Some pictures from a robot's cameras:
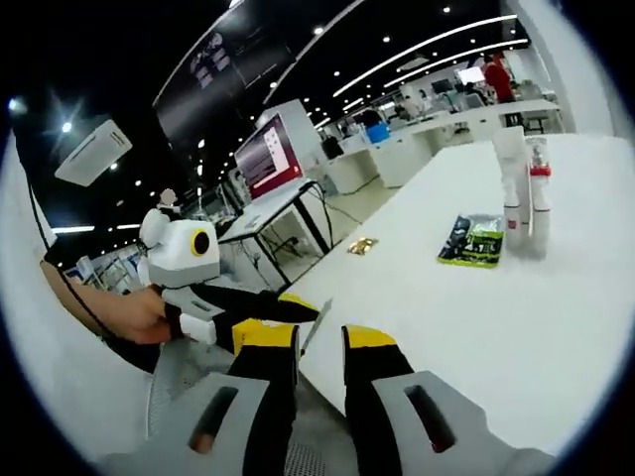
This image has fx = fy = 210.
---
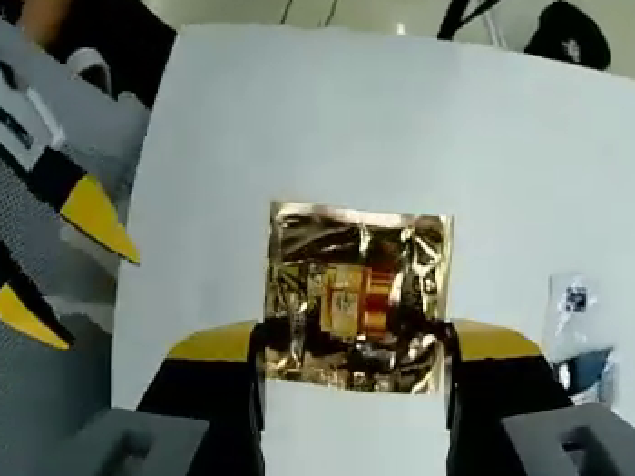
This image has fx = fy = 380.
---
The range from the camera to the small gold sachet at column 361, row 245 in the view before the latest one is 52 centimeters.
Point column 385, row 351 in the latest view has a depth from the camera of 14 centimeters.
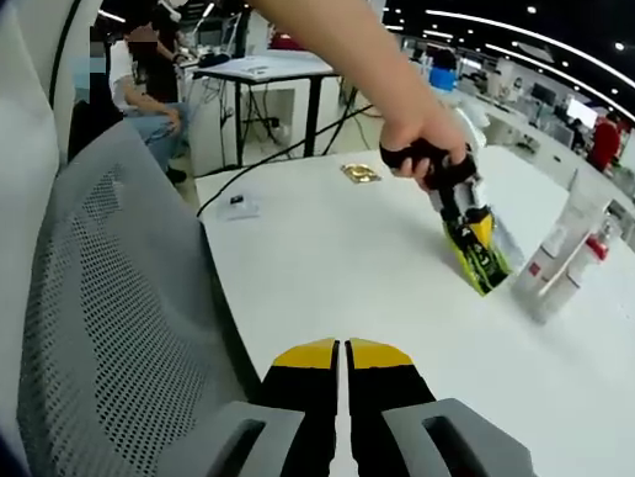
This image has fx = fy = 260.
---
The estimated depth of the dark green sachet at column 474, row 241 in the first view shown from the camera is 31 centimeters.
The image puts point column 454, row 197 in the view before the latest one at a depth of 30 centimeters.
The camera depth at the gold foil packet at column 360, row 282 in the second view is 14 centimeters.
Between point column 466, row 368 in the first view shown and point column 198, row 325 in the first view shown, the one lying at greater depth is point column 466, row 368 in the first view shown.
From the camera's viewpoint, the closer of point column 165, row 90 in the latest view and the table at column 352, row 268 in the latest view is the table at column 352, row 268 in the latest view.
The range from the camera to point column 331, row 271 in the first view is 48 centimeters.
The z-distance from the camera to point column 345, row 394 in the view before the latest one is 28 centimeters.
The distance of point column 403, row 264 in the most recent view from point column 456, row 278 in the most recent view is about 8 centimeters.
